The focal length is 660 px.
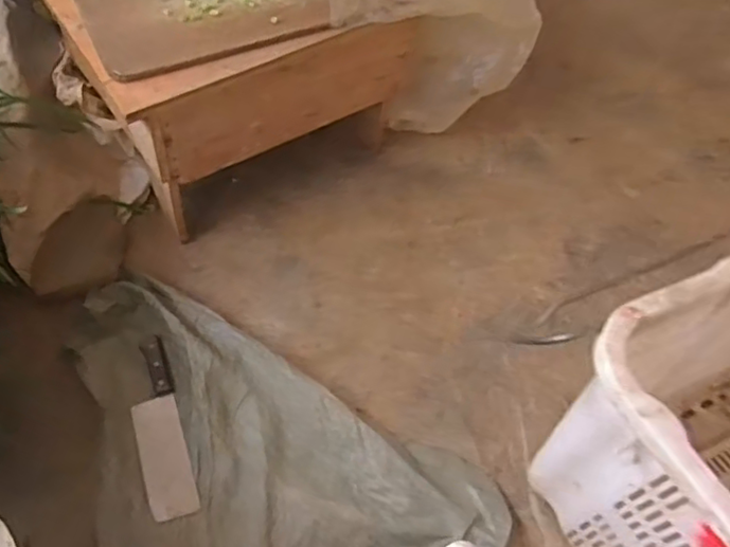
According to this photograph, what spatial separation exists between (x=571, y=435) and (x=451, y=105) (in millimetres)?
608

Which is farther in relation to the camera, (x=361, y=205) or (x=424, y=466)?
(x=361, y=205)

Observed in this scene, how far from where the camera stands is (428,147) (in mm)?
1264

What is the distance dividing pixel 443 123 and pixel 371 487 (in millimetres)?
649

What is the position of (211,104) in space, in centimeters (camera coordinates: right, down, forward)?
(-21.2, -23.2, 88.0)

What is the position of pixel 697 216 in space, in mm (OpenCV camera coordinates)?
(529, -94, 1217)

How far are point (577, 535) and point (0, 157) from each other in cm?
92.4

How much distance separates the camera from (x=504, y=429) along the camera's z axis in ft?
3.210

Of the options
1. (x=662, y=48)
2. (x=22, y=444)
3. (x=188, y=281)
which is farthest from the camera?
(x=662, y=48)

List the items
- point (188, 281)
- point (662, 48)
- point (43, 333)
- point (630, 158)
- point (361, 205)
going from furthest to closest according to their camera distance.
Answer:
point (662, 48)
point (630, 158)
point (361, 205)
point (188, 281)
point (43, 333)

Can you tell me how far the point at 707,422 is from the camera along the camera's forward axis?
1016mm

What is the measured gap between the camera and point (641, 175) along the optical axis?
127.6 cm

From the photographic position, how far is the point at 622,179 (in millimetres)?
1271

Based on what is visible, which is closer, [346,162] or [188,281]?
[188,281]

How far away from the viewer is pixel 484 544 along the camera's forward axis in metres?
0.863

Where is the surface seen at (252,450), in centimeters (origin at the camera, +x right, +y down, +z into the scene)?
(-15.5, 24.1, 88.2)

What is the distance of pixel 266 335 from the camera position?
100.3 centimetres

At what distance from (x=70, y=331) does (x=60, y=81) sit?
0.440m

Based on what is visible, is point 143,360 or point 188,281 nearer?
point 143,360

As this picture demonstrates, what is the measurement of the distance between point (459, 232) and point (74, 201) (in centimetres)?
65.8

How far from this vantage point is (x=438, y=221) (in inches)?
46.21

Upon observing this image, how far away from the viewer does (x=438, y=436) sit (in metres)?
0.952

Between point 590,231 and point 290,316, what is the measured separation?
1.718ft
